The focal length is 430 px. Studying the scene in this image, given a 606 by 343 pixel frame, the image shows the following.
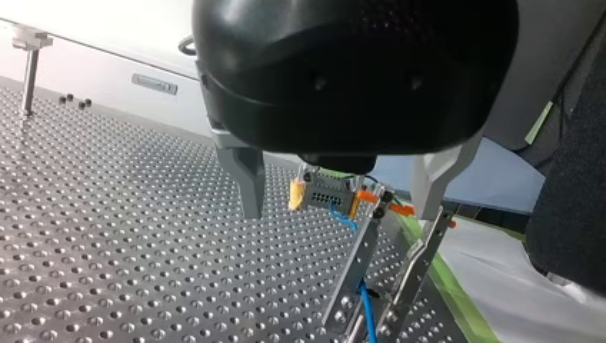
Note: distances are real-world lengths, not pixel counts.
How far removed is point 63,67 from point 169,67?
26.4cm

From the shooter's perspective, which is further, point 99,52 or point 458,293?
point 99,52

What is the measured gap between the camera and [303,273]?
1.400ft

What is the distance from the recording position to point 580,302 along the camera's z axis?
68.6 cm

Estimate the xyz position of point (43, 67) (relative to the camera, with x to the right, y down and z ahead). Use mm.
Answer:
(-679, -301, 1118)

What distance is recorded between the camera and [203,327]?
30.8cm

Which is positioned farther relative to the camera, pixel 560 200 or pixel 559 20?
pixel 559 20

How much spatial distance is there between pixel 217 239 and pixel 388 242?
0.249 metres

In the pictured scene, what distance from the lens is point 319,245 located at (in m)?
0.506

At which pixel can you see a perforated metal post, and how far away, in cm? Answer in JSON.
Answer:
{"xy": [356, 266], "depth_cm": 16.9}

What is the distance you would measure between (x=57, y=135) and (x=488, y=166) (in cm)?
94.8

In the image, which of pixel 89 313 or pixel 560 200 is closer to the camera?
pixel 89 313

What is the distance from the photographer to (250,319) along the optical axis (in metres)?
0.334

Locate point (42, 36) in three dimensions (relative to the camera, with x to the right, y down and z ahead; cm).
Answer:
(-31.9, -17.8, 52.1)

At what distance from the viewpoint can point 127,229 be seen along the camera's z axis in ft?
1.307

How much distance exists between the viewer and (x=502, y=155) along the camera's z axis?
121.9cm

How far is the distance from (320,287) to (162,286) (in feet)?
0.481

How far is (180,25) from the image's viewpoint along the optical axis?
3.825 ft

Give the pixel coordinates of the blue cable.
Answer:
(368, 316)
